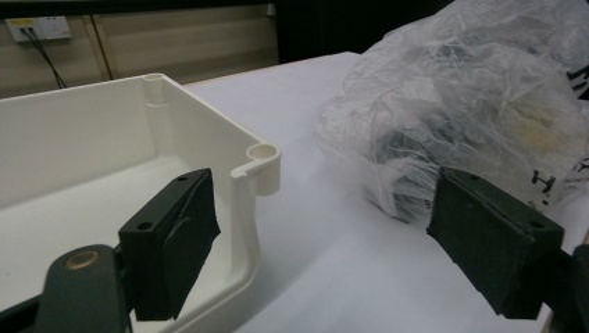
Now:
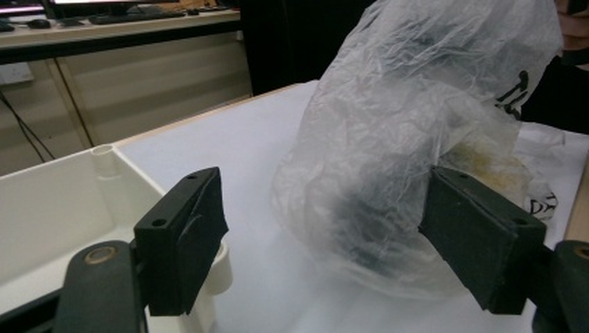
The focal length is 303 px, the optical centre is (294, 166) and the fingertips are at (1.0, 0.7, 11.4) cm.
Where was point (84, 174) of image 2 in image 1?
[132, 98]
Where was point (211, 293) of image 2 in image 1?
[262, 193]
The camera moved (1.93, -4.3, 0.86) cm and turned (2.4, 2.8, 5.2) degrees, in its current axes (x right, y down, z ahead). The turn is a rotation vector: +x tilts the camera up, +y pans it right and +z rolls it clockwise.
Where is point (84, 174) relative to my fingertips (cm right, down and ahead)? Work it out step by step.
Match in image 1: (132, 98)
Lens distortion: small
Corrected for the turn = (132, 98) rotated by (-2.4, -2.8, -5.2) degrees = (109, 125)
Parallax in y = 125 − 174 = -49 px
Pixels from centre = 125 − 166 = -41 px
Depth = (focal length × move down − pixels from centre × move ahead) ÷ parallax = (303 × (-4.3) − (-41) × 0.86) ÷ (-49) = (-1302.9 − (-35.26)) ÷ (-49) = -1267.64 ÷ (-49) = 25.9 cm
Right of the camera ≈ -18.2 cm
Down from the camera ≈ 0.6 cm
Offset = (right, down, depth) − fingertips = (-18.2, 0.6, 25.9) − (1.0, 0.7, 11.4) = (-19.2, -0.1, 14.5) cm
Would closing now pinch that exact spot? no
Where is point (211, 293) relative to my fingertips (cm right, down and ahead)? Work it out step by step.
Match in image 1: (262, 193)
Lens distortion: small
Corrected for the turn = (262, 193) rotated by (-2.4, -2.8, -5.2) degrees = (250, 210)
Parallax in y = 210 − 293 = -83 px
Pixels from centre = 210 − 166 = 44 px
Depth = (focal length × move down − pixels from centre × move ahead) ÷ parallax = (303 × (-4.3) − 44 × 0.86) ÷ (-83) = (-1302.9 − 37.84) ÷ (-83) = -1340.74 ÷ (-83) = 16.2 cm
Right of the camera = (x − centre x) × depth ÷ focal length = (211 − 294) × 16.2 ÷ 303 = -4.4 cm
Down from the camera = (y − centre y) × depth ÷ focal length = (293 − 166) × 16.2 ÷ 303 = 6.8 cm
Offset = (right, down, depth) − fingertips = (-4.4, 6.8, 16.2) − (1.0, 0.7, 11.4) = (-5.4, 6.1, 4.8) cm
Would closing now pinch that exact spot? no
